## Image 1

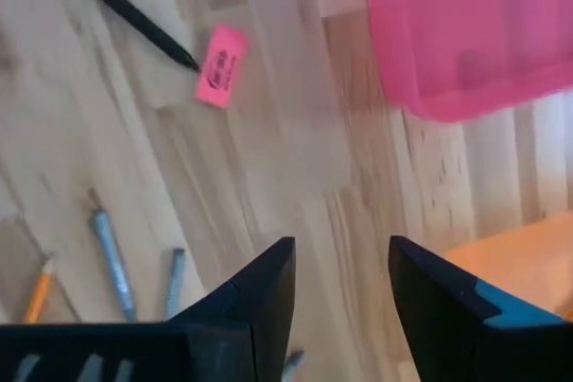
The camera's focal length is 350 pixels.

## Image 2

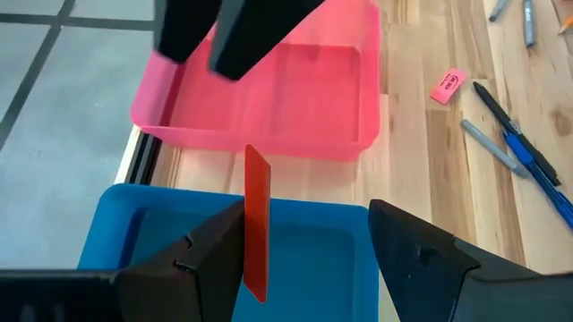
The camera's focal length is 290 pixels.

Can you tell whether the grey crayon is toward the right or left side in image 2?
right
